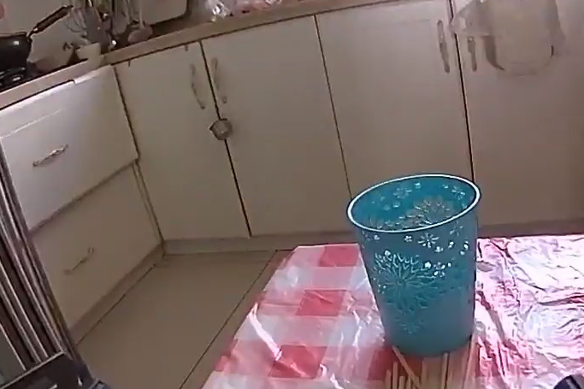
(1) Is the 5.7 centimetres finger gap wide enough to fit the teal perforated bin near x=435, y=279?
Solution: No.
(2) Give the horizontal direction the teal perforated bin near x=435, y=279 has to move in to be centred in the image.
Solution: Left.
